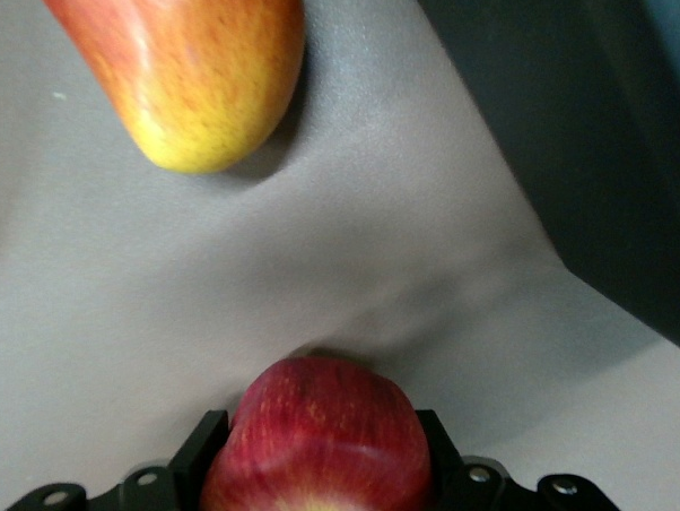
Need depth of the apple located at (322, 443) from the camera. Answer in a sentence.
The estimated depth of the apple located at (322, 443) from the camera is 4.3 in.
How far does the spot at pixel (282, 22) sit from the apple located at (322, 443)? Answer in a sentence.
Measured point to point, the apple located at (322, 443) and the spot at pixel (282, 22) are 4.2 in apart.
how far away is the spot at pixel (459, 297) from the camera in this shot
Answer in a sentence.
The photo places the spot at pixel (459, 297) at a depth of 6.5 in.
